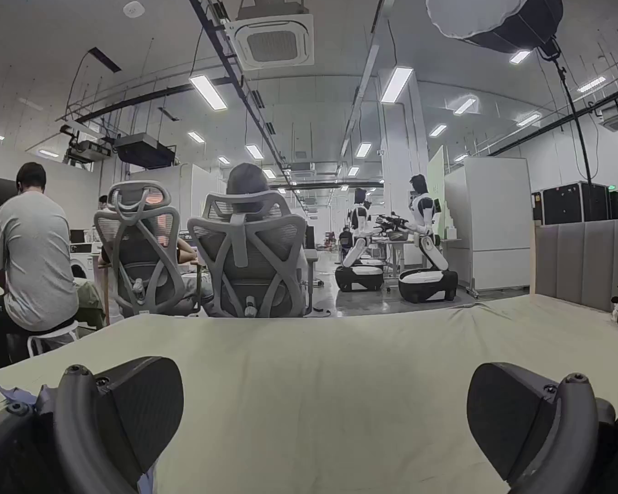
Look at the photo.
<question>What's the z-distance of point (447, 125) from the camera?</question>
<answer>Approximately 626cm.</answer>
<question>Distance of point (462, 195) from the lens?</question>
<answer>Estimated at 297cm.</answer>
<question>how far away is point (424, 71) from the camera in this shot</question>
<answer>That's 512cm.</answer>
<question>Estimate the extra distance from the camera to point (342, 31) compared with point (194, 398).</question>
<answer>Roughly 348cm.</answer>
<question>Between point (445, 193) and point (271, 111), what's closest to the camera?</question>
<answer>Should be point (445, 193).</answer>
